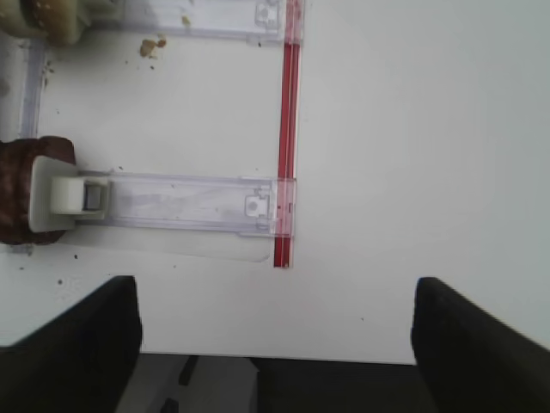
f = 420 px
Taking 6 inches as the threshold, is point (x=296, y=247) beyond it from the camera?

yes

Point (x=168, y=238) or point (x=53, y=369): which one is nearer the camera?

point (x=53, y=369)

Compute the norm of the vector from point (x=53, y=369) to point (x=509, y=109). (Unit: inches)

11.6 inches

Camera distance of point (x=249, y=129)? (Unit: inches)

10.8 inches

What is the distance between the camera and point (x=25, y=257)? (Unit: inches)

10.3 inches

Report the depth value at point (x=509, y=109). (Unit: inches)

11.1 inches

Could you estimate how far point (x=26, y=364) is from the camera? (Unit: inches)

2.9 inches

